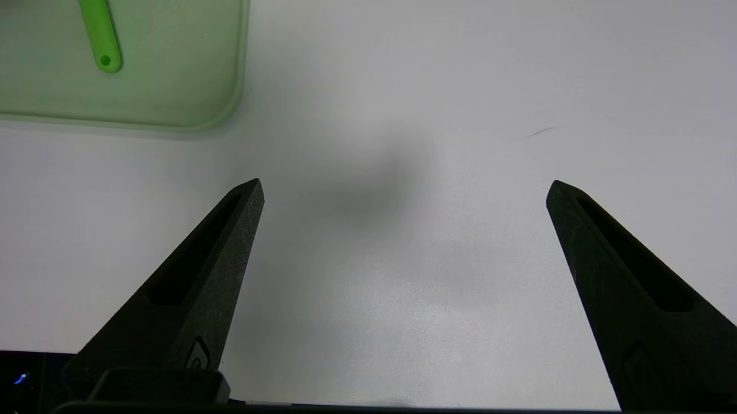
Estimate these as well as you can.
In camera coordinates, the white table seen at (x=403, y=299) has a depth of 9.7 in.
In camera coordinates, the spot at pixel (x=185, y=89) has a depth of 9.5 in.
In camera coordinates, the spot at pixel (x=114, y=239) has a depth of 9.4 in.
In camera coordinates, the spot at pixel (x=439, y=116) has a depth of 9.8 in.
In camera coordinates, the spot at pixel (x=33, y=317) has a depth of 9.3 in.
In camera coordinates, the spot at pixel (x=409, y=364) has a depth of 9.6 in.
